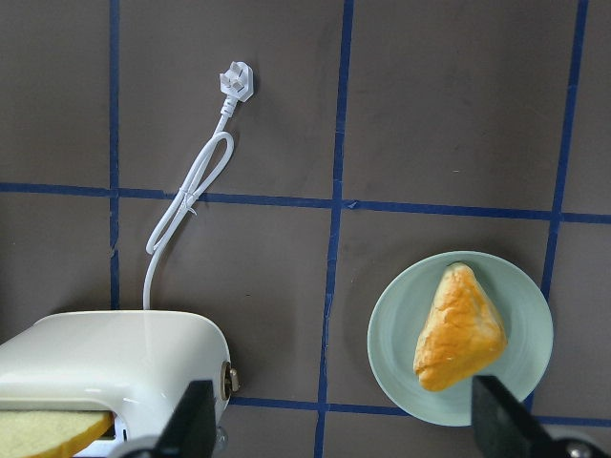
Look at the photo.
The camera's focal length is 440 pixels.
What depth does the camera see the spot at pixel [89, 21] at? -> Its depth is about 459 millimeters.
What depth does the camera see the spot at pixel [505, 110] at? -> Its depth is about 461 millimeters.
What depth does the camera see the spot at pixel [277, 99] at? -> Its depth is about 466 millimeters.
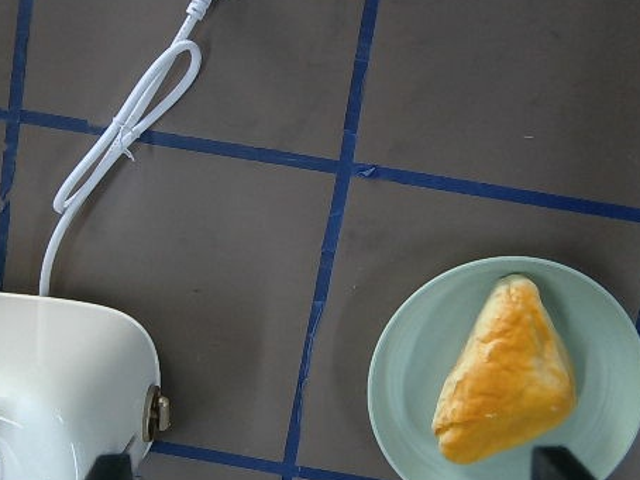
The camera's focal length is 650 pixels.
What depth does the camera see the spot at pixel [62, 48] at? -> Its depth is about 457 millimeters.
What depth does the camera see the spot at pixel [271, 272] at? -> Its depth is about 488 millimeters.
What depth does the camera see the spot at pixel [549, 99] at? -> Its depth is about 466 millimeters.
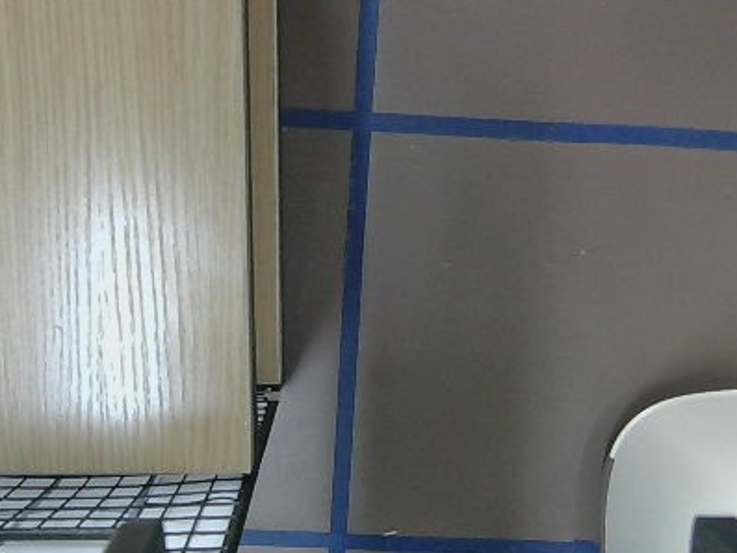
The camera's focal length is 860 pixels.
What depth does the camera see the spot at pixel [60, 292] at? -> Its depth is about 369 millimeters.
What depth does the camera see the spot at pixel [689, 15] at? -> Its depth is about 472 millimeters.
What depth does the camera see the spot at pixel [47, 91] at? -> Its depth is about 364 millimeters.
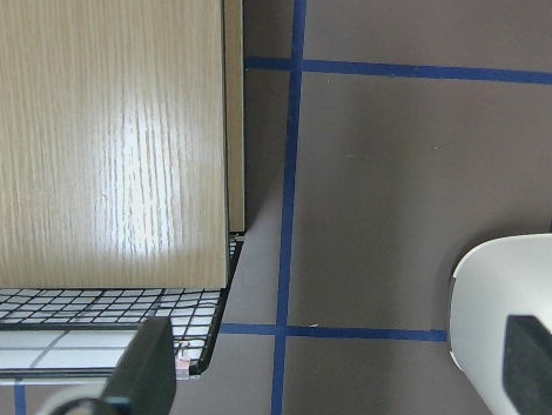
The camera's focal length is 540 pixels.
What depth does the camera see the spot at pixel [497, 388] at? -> Its depth is about 384 millimeters.
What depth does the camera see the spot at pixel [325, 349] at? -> Its depth is about 497 millimeters.
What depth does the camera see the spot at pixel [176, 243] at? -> Its depth is about 388 millimeters.
